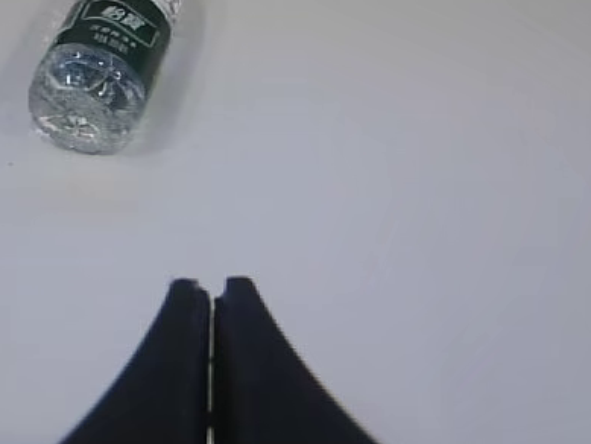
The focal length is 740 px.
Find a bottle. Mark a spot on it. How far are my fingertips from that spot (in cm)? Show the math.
Where the fingertips would meet: pixel (207, 301), depth ≈ 12.1 cm
Bottle: pixel (97, 70), depth ≈ 39.5 cm
Ahead = object depth − fingertip depth = 39.5 − 12.1 = 27.4 cm
Right of the fingertips ≈ -6.1 cm
Down from the fingertips ≈ -6.5 cm
Total distance = √(ahead² + right² + down²) = √(27.4² + (-6.1)² + (-6.5)²) = 28.8 cm
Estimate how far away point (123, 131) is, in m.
0.409
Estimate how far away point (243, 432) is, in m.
0.076
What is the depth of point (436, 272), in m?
0.384
